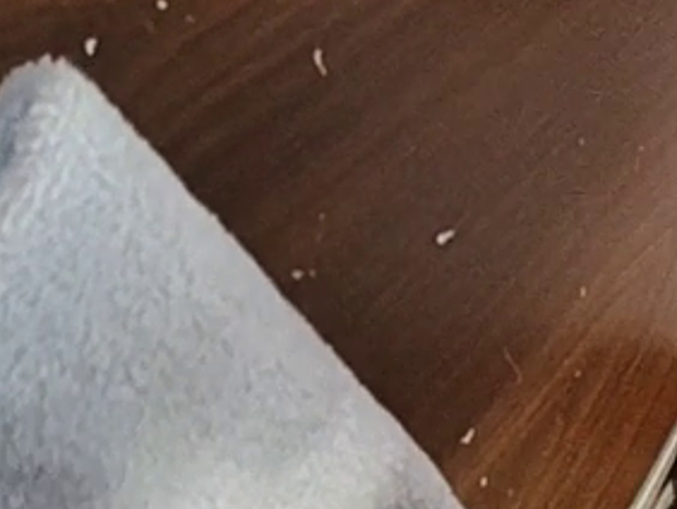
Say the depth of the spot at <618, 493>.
about 34.4 centimetres

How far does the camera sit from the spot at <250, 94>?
about 19.0 centimetres

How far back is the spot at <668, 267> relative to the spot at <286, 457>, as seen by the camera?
about 23.8 centimetres

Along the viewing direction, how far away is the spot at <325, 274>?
about 20.7 centimetres

